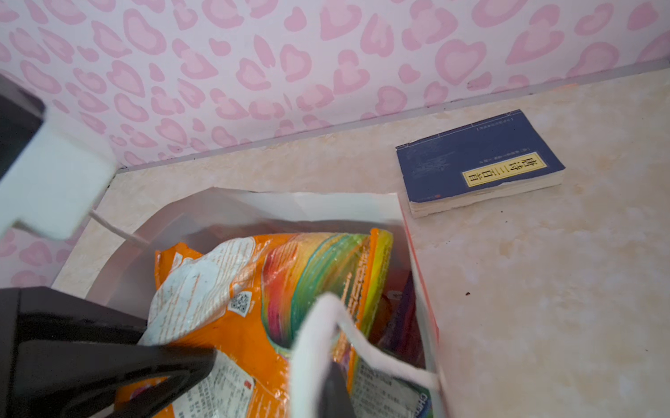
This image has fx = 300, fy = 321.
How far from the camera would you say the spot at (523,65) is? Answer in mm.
485 mm
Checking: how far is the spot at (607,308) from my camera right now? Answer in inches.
12.3 in
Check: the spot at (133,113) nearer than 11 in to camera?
no
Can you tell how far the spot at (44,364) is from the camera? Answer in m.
0.093 m
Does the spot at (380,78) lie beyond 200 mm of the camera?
yes
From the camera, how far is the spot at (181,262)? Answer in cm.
16.0 cm
